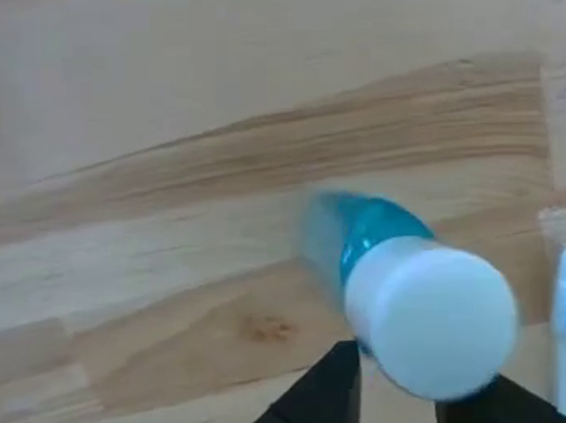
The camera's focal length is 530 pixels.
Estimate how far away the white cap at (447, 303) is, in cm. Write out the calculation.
Physical size ≈ 2.0 cm
Edge pixels: (374, 356), (496, 268)
Size in the image = √((496 − 374)² + (356 − 268)²) = 150 px
Depth = focal length × physical size / size in the image = 530 × 2.0 / 150 = 7.1 cm
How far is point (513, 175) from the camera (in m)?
0.16
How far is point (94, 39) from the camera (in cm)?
14.8
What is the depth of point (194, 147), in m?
0.16
